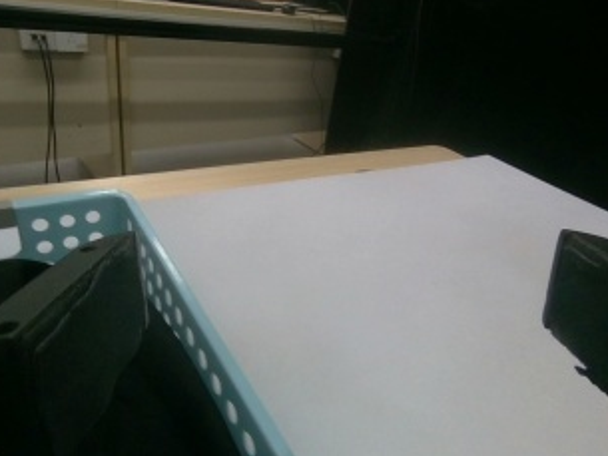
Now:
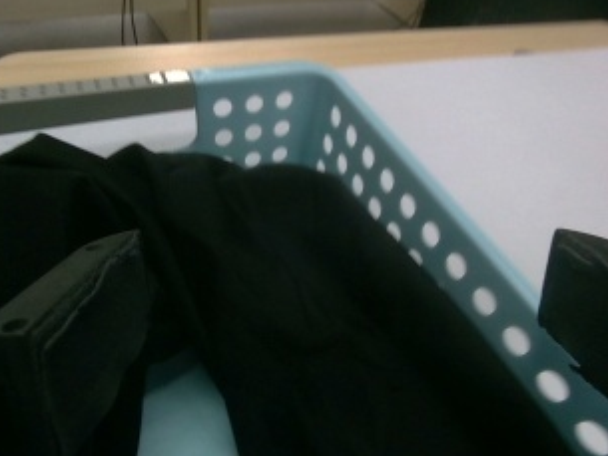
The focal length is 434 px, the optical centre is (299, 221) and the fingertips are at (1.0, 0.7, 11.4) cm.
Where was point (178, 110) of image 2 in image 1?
[1, 228]
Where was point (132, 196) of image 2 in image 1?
out of view
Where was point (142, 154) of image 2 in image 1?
out of view
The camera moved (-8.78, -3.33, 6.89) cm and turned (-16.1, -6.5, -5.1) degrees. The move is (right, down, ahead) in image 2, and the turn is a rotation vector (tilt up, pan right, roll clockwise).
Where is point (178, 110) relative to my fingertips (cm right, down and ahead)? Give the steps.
Same point in image 1: (1, 228)
Lens distortion: small
Corrected for the turn = (1, 228) rotated by (16.1, 6.5, 5.1) degrees = (64, 83)
Parallax in x = 64 - 178 = -114 px
Pixels from centre = 64 - 299 = -235 px
Depth = (focal length * move right - pixels from centre * move ahead) / parallax = (434 * (-8.78) - (-235) * 6.89) / (-114) = (-3810.52 - (-1619.15)) / (-114) = -2191.37 / (-114) = 19.2 cm
Right of the camera = (x - centre x) * depth / focal length = (178 - 299) * 19.2 / 434 = -5.4 cm
Down from the camera = (y - centre y) * depth / focal length = (110 - 221) * 19.2 / 434 = -4.9 cm
From the fingertips = (right, down, depth) - fingertips = (-5.4, -4.9, 19.2) - (1.0, 0.7, 11.4) = (-6.4, -5.6, 7.8) cm
Between the fingers? no
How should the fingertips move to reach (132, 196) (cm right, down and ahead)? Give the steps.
Same point in image 1: out of view, so can't triangulate
Estimated depth ~ 15.6 cm
Right of the camera = (x - centre x) * depth / focal length = (132 - 299) * 15.6 / 434 = -6.0 cm
Down from the camera = (y - centre y) * depth / focal length = (196 - 221) * 15.6 / 434 = -0.9 cm
From the fingertips = (right, down, depth) - fingertips = (-6.0, -0.9, 15.6) - (1.0, 0.7, 11.4) = (-7.0, -1.6, 4.2) cm
Between the fingers? no
